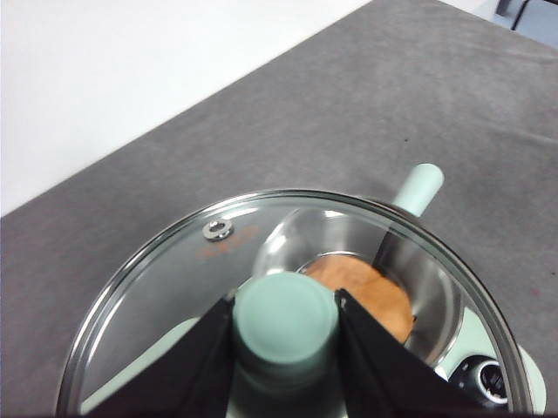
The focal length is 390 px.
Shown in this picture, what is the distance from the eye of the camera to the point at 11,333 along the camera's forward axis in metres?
0.425

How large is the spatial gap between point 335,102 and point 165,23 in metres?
0.270

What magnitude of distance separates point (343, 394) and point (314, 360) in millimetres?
18

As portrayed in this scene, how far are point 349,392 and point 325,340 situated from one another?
15mm

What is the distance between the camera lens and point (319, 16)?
729 millimetres

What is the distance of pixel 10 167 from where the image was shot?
1.605 ft

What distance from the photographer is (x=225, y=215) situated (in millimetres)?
180

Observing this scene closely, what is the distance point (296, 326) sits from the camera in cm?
10.5

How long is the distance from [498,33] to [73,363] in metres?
0.839

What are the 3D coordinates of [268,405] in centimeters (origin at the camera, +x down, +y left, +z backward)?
(5.3, 0.5, -10.8)

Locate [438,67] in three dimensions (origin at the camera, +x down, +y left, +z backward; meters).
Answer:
(-0.241, -0.259, -0.676)

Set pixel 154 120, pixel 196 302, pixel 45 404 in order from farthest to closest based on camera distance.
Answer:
pixel 154 120
pixel 45 404
pixel 196 302

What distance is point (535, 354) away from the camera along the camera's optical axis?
1.315 ft

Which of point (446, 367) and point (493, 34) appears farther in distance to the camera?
point (493, 34)

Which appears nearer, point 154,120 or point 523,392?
point 523,392

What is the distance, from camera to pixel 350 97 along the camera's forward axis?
636 mm

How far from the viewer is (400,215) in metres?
0.171

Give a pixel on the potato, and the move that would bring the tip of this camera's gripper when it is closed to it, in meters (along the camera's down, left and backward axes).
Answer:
(366, 288), offset (0.004, -0.034, -0.047)
